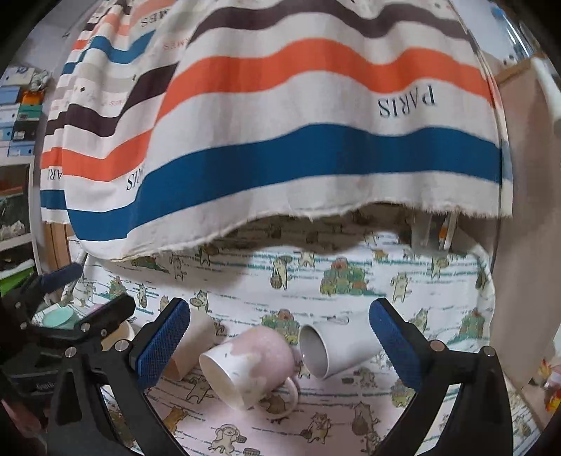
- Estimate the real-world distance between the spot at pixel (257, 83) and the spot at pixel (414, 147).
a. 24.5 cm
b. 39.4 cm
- a. 24.5 cm
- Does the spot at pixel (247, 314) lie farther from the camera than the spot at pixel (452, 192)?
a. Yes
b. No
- a. Yes
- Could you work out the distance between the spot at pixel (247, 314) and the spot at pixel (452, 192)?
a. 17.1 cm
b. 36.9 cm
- b. 36.9 cm
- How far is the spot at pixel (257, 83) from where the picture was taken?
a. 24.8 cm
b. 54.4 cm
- a. 24.8 cm
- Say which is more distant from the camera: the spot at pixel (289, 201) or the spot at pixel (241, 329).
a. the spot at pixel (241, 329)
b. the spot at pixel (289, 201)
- a. the spot at pixel (241, 329)
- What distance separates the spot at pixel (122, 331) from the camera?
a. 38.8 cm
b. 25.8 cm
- b. 25.8 cm
